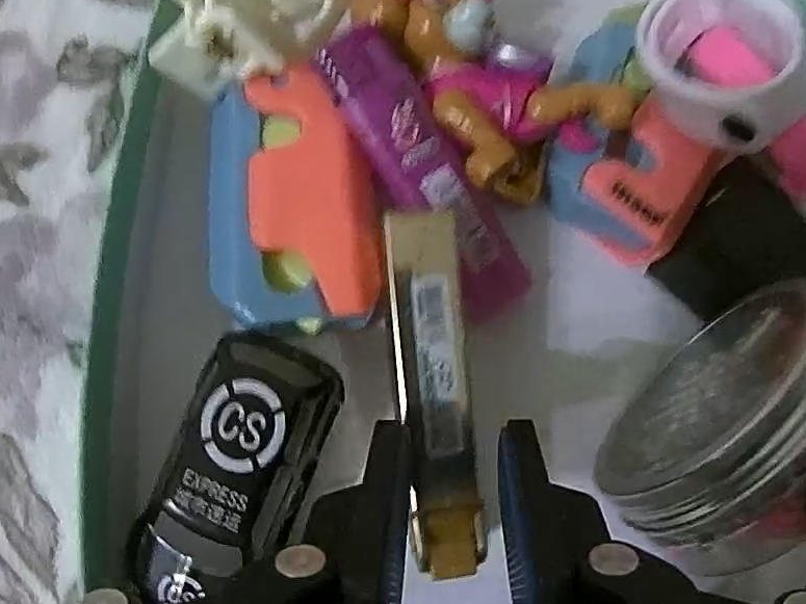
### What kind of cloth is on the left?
Pale floral-patterned cloth

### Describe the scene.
A black gripper reaches over a green-edged white tray holding a mix of toys and small items. A gold-coloured bar-shaped object lies between its jaws, with a black toy car marked "CS EXPRESS" to the left and a clear jar to the right. Blue-and-orange pieces, a purple box, a small figure in pink and a white cup are towards the top.

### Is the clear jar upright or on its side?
Tilted on its side

